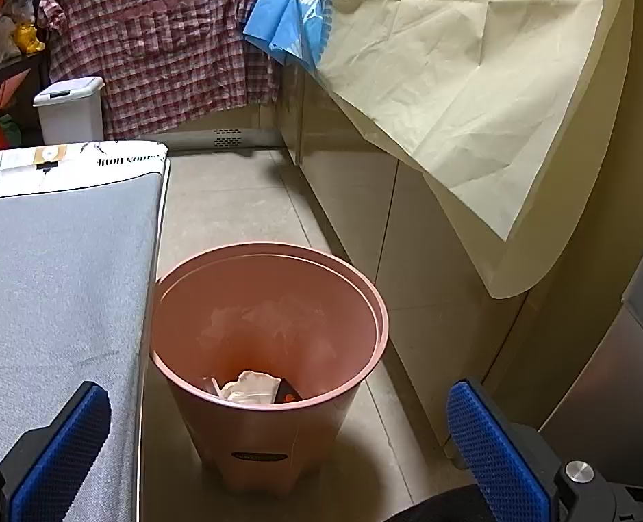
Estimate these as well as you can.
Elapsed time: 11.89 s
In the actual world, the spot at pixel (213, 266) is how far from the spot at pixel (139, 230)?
10.4 cm
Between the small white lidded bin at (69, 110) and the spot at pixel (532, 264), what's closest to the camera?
the spot at pixel (532, 264)
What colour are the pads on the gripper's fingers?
The pads on the gripper's fingers are blue.
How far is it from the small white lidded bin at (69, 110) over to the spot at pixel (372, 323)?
110.2 cm
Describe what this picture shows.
A pinkish open bin with a little rubbish inside stands on a tiled floor between a grey-topped surface and beige panels, with a gripper's two fingers in the foreground.
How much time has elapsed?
11.89 s
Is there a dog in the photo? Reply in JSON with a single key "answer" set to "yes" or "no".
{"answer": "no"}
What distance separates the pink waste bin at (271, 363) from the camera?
58.8 cm
